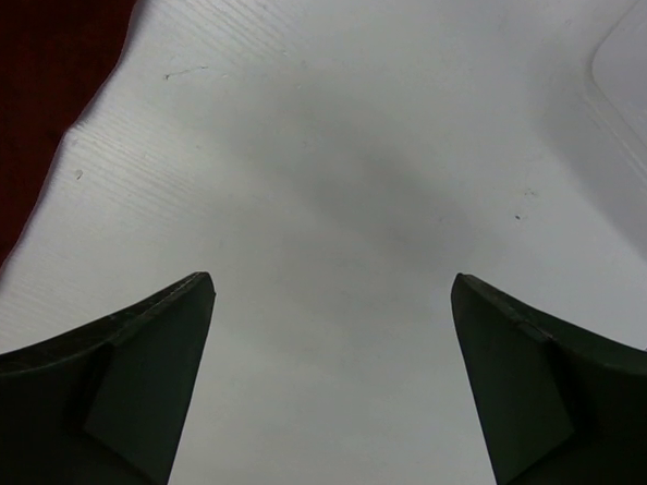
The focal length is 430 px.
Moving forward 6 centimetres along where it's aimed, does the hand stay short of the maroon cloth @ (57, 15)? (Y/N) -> Y
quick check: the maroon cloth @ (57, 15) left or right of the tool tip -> left
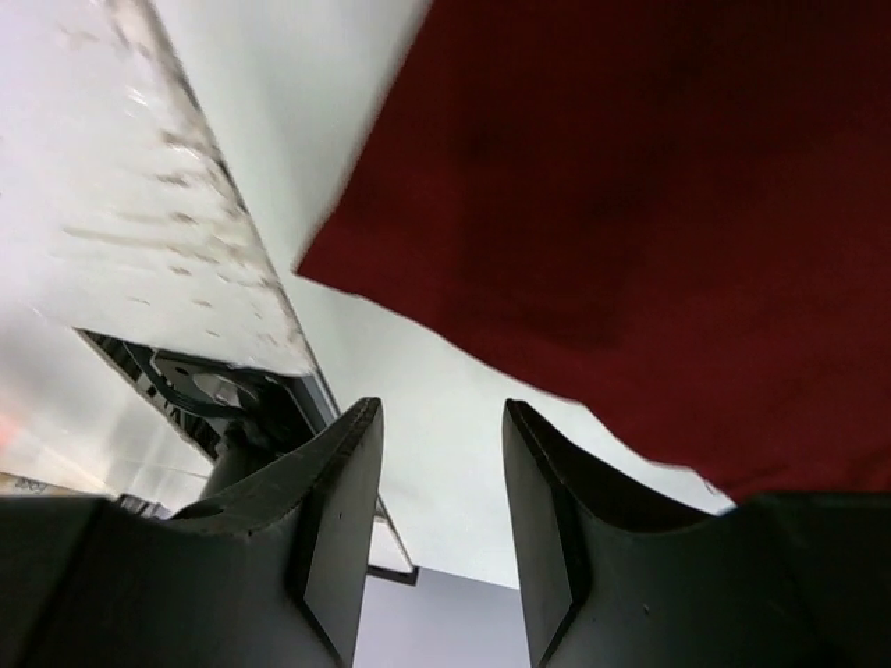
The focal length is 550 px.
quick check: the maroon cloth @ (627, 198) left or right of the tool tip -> right
